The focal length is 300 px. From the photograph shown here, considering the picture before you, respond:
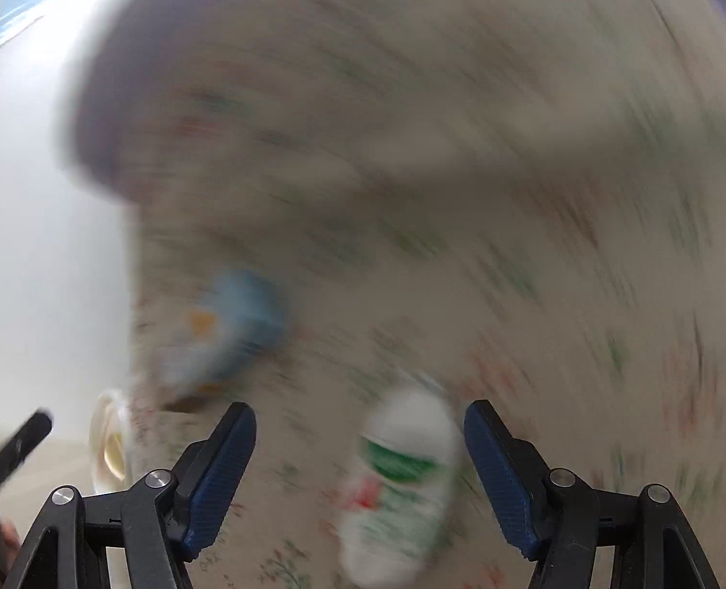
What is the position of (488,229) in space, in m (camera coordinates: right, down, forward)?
(0.062, -0.033, 0.145)

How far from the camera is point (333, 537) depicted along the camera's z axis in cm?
15.2

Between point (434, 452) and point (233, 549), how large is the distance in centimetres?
21.0

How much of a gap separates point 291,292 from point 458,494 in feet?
0.506

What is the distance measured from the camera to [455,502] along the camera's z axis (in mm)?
126

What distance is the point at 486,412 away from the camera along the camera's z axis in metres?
0.092

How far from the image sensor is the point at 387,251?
0.563ft

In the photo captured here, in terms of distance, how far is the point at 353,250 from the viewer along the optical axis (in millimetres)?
180

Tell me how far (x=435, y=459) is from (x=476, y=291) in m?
0.085

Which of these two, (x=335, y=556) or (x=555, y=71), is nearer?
(x=555, y=71)

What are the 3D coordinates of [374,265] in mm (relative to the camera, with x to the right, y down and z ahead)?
(7, -16, 175)

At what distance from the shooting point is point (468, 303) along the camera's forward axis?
148 mm

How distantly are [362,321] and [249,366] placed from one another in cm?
8.2

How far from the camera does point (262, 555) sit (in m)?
0.170

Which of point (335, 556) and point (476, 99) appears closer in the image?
point (476, 99)

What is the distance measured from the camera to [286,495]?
0.572 ft

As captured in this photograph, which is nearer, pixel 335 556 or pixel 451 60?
pixel 451 60

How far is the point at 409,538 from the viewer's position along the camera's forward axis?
0.120 metres

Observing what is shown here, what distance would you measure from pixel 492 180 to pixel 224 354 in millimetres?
179

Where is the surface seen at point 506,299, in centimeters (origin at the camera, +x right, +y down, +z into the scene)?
(6.9, 0.2, 13.9)

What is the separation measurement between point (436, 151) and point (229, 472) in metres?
0.151
